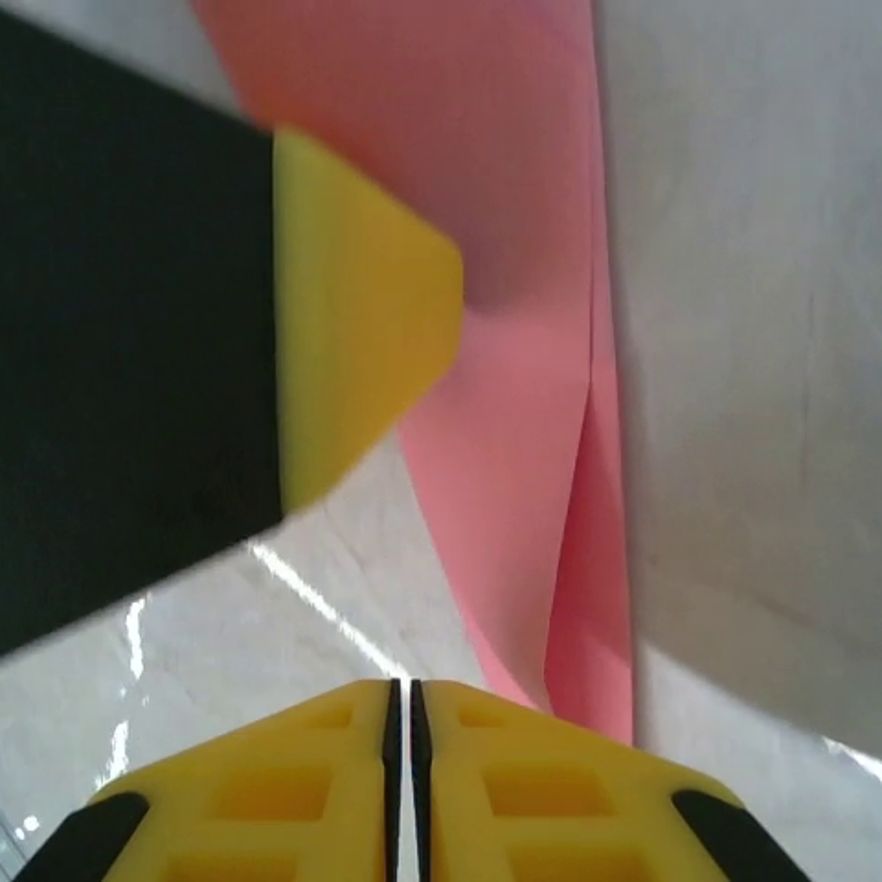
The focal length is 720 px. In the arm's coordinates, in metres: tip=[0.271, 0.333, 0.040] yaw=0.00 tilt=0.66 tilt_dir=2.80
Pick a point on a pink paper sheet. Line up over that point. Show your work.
Pink paper sheet: pixel (462, 100)
Going straight down, the gripper lands at: (510, 625)
Gap right in the image ~ -0.009 m
Gap up in the image ~ 0.078 m
Image right, in the arm's axes = (cos(yaw), sin(yaw)) = (cos(0.00), sin(0.00)) = (1.000, 0.000)
Image up, in the arm's axes = (-sin(yaw), cos(yaw)) = (0.000, 1.000)
Move = gap right * image right + gap up * image up = -0.009 * (1.000, 0.000) + 0.078 * (0.000, 1.000) = (-0.009, 0.078) m
New position = tip + move = (0.271, 0.333) + (-0.009, 0.078) = (0.262, 0.411) m
Distance to move = sqrt((-0.009)**2 + 0.078**2) = 0.079 m
Lined up before moving (within 0.02 m)? 0.079 >= 0.02, so no
